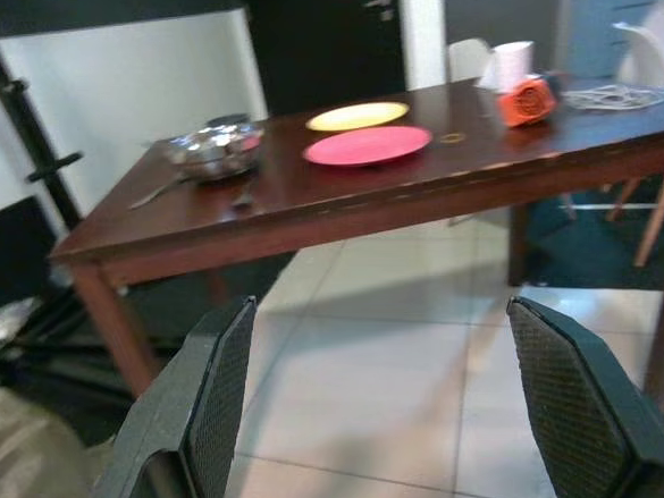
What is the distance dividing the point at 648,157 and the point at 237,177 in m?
0.610

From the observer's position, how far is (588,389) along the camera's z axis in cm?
7.5

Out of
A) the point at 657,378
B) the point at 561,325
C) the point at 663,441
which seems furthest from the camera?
the point at 657,378

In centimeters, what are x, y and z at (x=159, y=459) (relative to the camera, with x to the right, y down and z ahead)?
(-2.5, 3.0, 6.5)

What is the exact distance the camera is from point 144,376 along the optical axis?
0.696 meters

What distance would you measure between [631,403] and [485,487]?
0.999m

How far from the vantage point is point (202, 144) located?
30.41 inches

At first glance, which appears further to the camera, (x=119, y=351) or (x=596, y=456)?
(x=119, y=351)

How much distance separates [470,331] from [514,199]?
0.753 m

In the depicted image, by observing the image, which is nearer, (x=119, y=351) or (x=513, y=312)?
(x=513, y=312)

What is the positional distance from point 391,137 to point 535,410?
0.750 meters

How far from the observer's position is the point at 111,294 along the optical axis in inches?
24.82

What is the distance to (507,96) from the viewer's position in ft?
2.465

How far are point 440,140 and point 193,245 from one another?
0.430 meters

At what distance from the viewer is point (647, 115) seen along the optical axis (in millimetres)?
692

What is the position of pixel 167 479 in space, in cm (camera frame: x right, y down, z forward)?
(-2.4, 3.4, 6.7)

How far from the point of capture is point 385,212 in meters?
0.611

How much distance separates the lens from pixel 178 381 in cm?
7.7

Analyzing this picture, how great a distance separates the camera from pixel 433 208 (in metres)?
0.614

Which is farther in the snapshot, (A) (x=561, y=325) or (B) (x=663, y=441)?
(A) (x=561, y=325)

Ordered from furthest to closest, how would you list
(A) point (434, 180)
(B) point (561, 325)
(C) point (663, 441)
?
(A) point (434, 180), (B) point (561, 325), (C) point (663, 441)

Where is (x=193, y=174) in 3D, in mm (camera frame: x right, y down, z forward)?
(-226, -123, 750)

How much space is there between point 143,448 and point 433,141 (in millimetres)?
746
